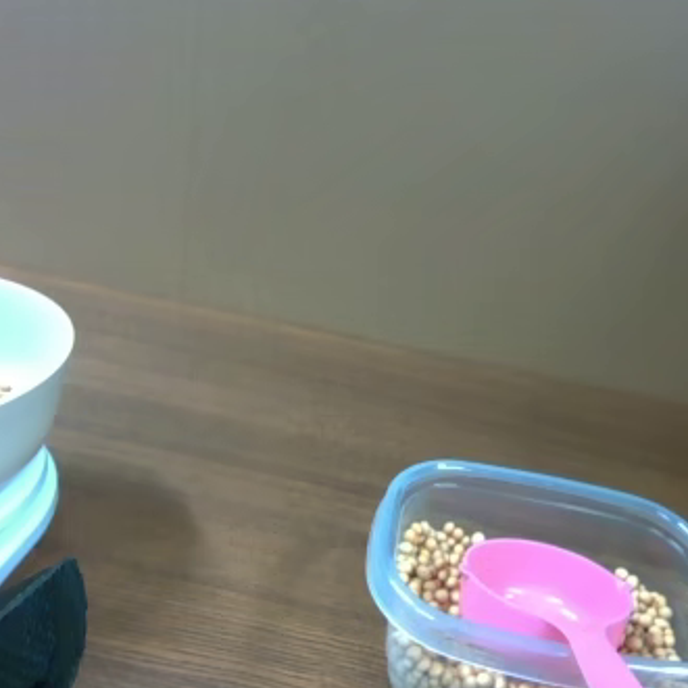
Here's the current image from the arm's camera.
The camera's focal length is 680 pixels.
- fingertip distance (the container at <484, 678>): 8 inches.
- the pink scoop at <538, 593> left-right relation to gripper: Right.
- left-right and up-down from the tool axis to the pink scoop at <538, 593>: Right: 2 inches and down: 7 inches.
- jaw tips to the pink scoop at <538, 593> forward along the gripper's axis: 7 inches.
